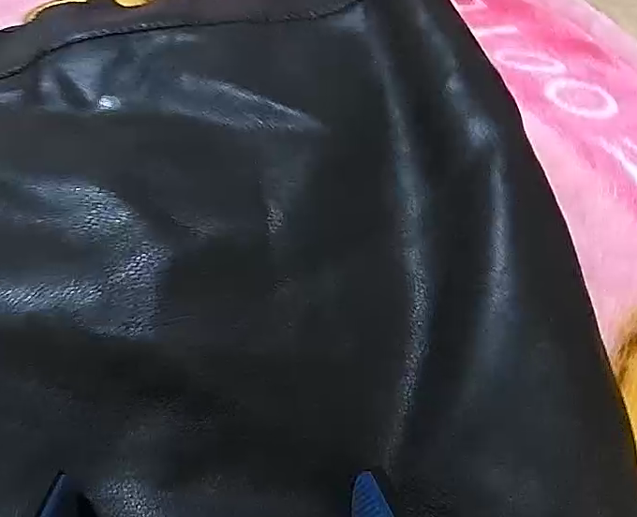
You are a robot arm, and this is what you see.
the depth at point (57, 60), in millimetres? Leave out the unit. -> 189
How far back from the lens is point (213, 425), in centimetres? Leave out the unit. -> 11.5
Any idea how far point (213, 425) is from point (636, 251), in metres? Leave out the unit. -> 0.153
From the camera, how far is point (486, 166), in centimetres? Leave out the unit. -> 14.3
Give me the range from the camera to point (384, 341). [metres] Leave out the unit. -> 0.129
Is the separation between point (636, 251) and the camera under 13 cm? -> no
